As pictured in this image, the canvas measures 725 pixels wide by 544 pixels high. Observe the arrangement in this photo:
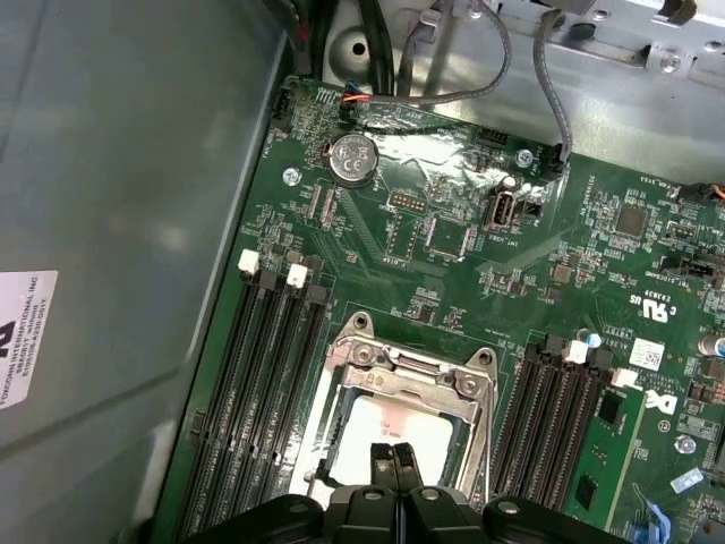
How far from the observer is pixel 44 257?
0.091 meters

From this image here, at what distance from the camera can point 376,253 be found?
194mm

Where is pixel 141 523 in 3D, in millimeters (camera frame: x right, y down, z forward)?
(-96, 107, 194)

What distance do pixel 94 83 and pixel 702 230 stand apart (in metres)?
0.226

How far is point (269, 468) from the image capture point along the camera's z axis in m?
0.193

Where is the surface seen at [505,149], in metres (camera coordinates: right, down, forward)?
(0.062, -0.056, 0.193)

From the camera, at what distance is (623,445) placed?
16.1cm

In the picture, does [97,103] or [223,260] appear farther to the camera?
[223,260]

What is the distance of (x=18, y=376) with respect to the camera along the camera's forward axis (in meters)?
0.093

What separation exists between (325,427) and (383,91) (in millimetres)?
152

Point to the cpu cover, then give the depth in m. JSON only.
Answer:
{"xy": [410, 365], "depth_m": 0.187}

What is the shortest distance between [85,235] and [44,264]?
0.041 feet

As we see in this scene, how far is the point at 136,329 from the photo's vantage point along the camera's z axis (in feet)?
0.454

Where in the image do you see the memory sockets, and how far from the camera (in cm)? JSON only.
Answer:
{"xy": [266, 387], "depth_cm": 19.0}

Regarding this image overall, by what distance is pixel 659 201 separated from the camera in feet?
0.628

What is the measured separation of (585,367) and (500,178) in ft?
0.281

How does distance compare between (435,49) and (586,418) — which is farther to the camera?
(435,49)

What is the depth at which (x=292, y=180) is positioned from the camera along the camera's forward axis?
7.62 inches

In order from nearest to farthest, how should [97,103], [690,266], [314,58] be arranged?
[97,103]
[690,266]
[314,58]
